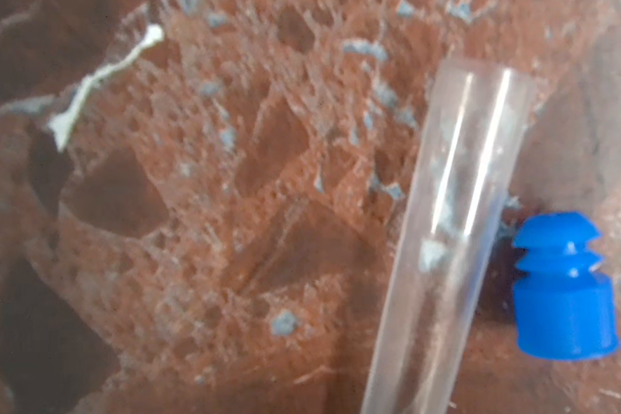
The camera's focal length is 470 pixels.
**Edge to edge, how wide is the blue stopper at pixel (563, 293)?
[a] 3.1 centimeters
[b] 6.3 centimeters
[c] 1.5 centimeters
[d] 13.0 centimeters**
c

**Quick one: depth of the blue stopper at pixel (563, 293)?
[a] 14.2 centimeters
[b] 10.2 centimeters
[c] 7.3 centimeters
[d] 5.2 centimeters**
c

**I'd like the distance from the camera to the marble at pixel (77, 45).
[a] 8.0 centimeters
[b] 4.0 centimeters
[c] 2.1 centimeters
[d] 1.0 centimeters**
a

